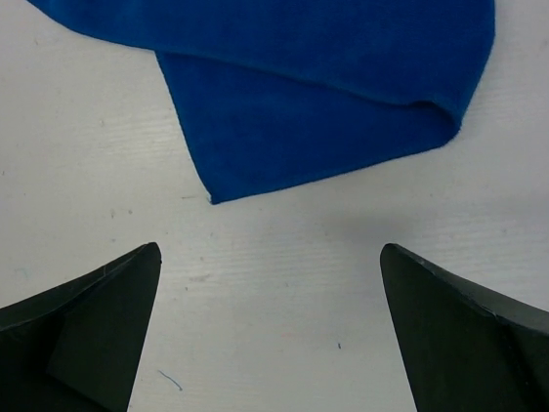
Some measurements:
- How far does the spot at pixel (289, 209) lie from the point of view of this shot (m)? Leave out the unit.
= 0.244
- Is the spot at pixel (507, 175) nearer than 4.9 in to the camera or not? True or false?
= false
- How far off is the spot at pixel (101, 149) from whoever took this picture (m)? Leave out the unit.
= 0.272
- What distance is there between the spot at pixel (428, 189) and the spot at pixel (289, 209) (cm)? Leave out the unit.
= 8.3
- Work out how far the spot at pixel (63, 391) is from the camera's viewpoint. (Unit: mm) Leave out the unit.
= 82
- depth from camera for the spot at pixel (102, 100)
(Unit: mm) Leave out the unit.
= 265
